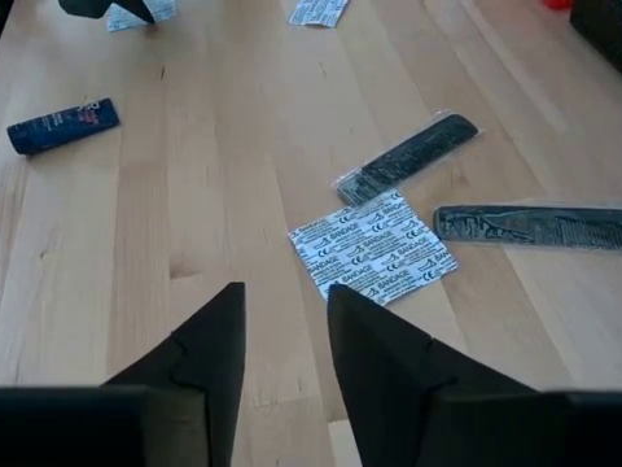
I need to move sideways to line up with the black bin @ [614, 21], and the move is 28 cm to the right.
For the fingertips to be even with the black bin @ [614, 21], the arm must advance 27 cm.
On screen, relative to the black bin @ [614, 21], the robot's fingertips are lower.
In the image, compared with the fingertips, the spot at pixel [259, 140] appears higher.
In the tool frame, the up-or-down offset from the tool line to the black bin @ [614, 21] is 9 cm up.
